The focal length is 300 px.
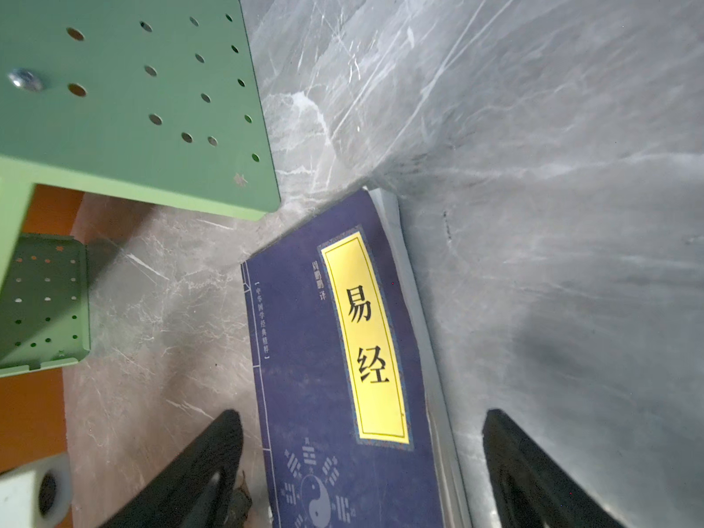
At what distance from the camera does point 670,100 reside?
9.1 centimetres

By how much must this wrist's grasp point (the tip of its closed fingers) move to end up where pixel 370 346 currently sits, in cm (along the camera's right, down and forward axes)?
(0.7, -1.1, 4.9)

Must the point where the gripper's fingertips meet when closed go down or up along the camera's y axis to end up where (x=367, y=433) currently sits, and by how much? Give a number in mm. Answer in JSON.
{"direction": "down", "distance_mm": 29}

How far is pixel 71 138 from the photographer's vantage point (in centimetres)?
12.4

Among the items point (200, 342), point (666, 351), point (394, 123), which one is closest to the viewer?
point (666, 351)

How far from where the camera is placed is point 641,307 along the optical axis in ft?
0.311

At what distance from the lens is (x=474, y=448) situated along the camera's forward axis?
0.126 m

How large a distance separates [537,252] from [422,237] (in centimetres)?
4.9

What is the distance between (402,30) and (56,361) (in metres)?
0.607

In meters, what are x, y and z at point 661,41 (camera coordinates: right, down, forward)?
(0.102, -0.068, 0.092)

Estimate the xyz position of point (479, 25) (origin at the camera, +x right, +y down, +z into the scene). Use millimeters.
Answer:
(57, -100, 128)

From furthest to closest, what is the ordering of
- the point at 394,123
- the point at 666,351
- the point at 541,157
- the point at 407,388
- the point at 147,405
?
the point at 147,405, the point at 394,123, the point at 407,388, the point at 541,157, the point at 666,351

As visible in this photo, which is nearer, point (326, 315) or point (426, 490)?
point (426, 490)

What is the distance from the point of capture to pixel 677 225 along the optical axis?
0.090 meters

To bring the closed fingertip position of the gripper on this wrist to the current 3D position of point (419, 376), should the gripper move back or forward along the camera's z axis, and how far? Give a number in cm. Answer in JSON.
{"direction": "forward", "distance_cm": 3.4}

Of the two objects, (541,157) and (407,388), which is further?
(407,388)

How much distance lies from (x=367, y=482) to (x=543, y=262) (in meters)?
0.124

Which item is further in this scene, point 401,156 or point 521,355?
point 401,156

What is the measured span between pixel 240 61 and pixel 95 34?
0.315 ft

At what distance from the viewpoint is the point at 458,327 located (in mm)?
131

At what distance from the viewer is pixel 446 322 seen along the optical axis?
13.5 centimetres

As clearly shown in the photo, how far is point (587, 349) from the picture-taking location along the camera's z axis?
10.3 cm

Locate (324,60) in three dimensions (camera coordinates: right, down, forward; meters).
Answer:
(-0.017, -0.121, 0.186)

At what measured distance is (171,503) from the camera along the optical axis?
0.214ft

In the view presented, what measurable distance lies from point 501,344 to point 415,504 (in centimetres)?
7.5

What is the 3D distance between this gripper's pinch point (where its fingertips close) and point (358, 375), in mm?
54
